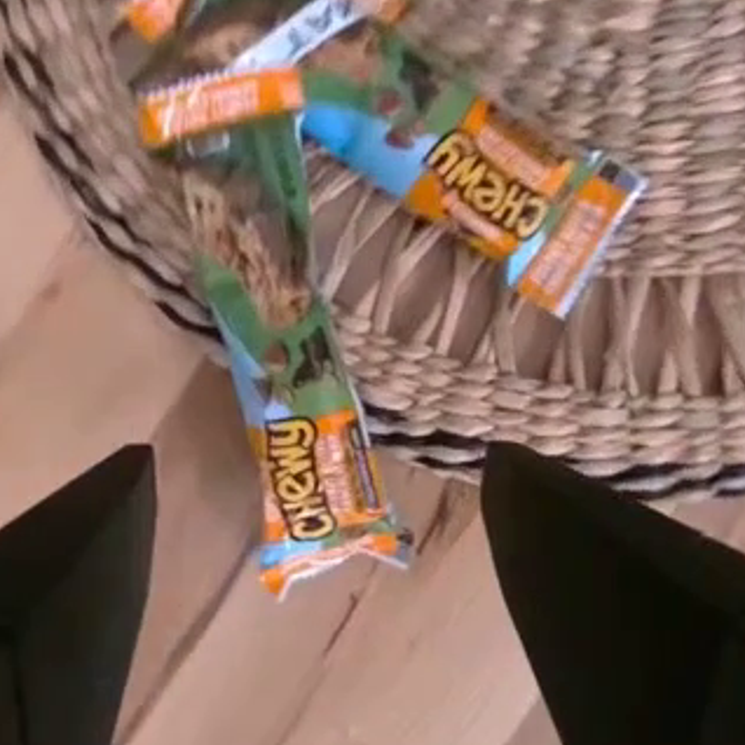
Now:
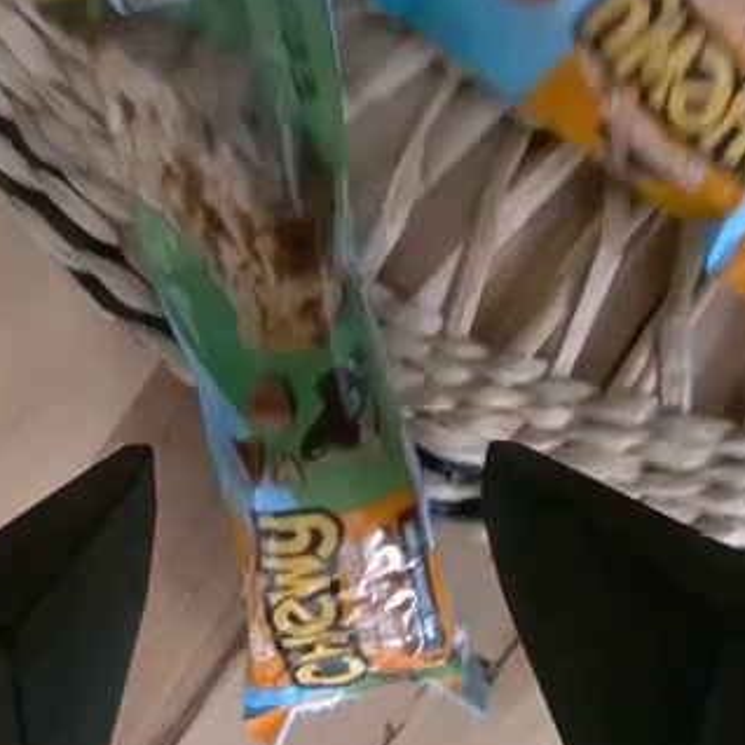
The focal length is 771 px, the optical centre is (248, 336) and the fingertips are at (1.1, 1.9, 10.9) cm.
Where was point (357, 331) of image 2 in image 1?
[320, 317]
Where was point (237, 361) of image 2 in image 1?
[257, 335]
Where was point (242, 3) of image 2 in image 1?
[256, 151]
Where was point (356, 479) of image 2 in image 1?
[323, 399]
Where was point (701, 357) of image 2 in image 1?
[520, 343]
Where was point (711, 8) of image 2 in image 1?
[489, 152]
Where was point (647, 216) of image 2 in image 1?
[482, 262]
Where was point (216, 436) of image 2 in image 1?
[242, 386]
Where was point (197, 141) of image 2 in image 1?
[235, 219]
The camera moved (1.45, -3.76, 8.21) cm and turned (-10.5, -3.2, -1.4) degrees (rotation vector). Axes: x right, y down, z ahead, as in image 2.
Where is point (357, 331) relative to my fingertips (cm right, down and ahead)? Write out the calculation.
In image 1: (320, 317)
Lens distortion: small
Corrected for the turn = (320, 317) rotated by (10.5, 3.2, 1.4) degrees = (368, 175)
Shift in y = 175 - 331 = -156 px
Pixels from centre = 175 - 336 = -161 px
Depth = (focal length · move down - pixels from centre · move ahead) / shift = (771 · (-3.76) - (-161) · 8.21) / (-156) = (-2898.96 - (-1321.81)) / (-156) = -1577.15 / (-156) = 10.1 cm
Right of the camera = (x - centre x) · depth / focal length = (357 - 248) · 10.1 / 771 = 1.4 cm
Down from the camera = (y - centre y) · depth / focal length = (331 - 336) · 10.1 / 771 = -0.1 cm
Offset = (right, down, depth) - fingertips = (1.4, -0.1, 10.1) - (1.1, 1.9, 10.9) = (0.3, -2.0, -0.8) cm
Between the fingers? no
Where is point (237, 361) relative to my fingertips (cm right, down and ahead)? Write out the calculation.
In image 1: (257, 335)
Lens distortion: small
Corrected for the turn = (257, 335) rotated by (10.5, 3.2, 1.4) degrees = (303, 193)
Shift in y = 193 - 361 = -168 px
Pixels from centre = 193 - 336 = -143 px
Depth = (focal length · move down - pixels from centre · move ahead) / shift = (771 · (-3.76) - (-143) · 8.21) / (-168) = (-2898.96 - (-1174.03)) / (-168) = -1724.93 / (-168) = 10.3 cm
Right of the camera = (x - centre x) · depth / focal length = (237 - 248) · 10.3 / 771 = -0.1 cm
Down from the camera = (y - centre y) · depth / focal length = (361 - 336) · 10.3 / 771 = 0.3 cm
Offset = (right, down, depth) - fingertips = (-0.1, 0.3, 10.3) - (1.1, 1.9, 10.9) = (-1.2, -1.6, -0.6) cm
Between the fingers? maybe
